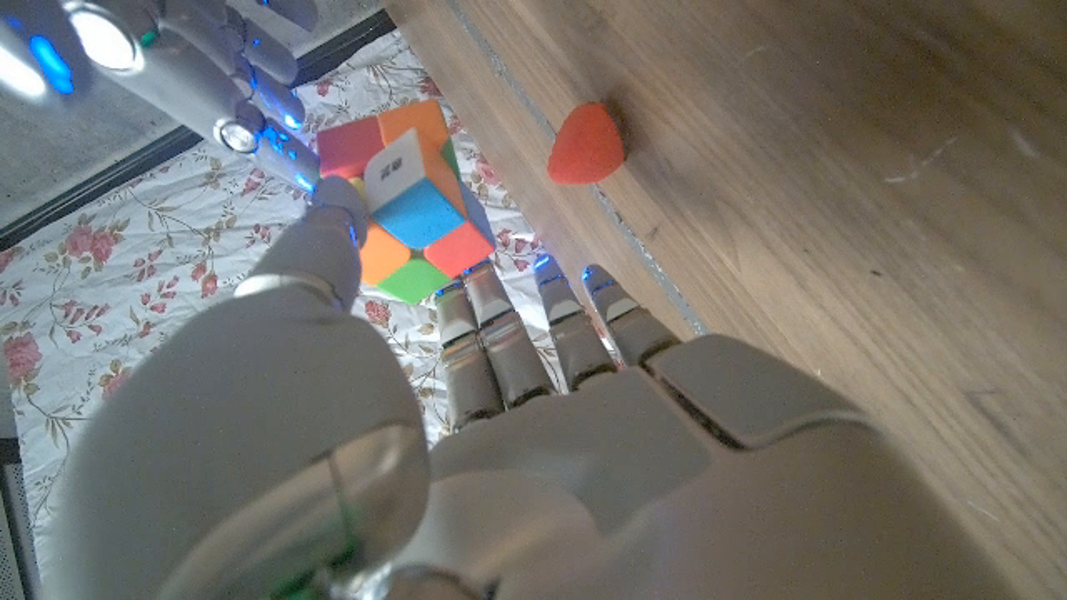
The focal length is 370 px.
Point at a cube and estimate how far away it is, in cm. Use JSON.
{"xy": [412, 184], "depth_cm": 12.2}
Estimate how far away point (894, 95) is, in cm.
9.9
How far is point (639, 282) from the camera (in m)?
0.318
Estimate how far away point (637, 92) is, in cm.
19.0
